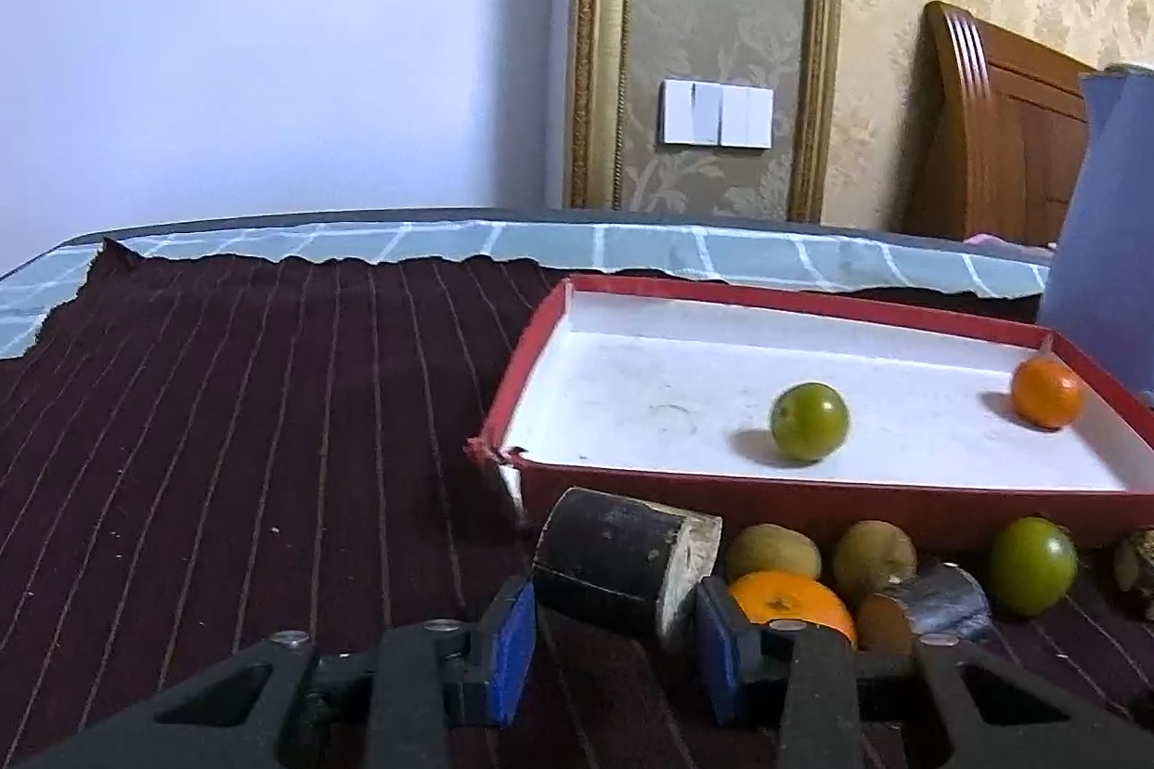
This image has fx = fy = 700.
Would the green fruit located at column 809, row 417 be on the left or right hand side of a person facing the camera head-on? Left
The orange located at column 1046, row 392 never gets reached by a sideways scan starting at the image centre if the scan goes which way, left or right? Left
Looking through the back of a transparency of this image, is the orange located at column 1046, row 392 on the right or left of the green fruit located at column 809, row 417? Left
